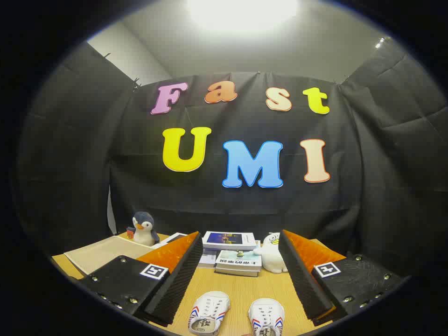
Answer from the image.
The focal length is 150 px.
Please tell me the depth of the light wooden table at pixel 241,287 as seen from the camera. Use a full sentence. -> Relative to the camera, the light wooden table at pixel 241,287 sits at a depth of 0.358 meters.
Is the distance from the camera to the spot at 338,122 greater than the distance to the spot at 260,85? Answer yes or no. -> no
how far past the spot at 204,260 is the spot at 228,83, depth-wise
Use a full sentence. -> The difference in camera distance, the spot at 228,83 minus the spot at 204,260, is 0.478 meters.
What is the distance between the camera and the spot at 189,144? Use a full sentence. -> In this image, the depth of the spot at 189,144 is roughly 0.978 meters.
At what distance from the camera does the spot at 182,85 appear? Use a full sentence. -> The z-distance from the camera to the spot at 182,85 is 1.050 meters.
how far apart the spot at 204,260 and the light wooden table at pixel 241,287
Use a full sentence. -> The actual distance between the spot at 204,260 and the light wooden table at pixel 241,287 is close to 0.210 meters.
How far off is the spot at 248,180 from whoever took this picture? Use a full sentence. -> The picture puts the spot at 248,180 at a depth of 0.897 meters.
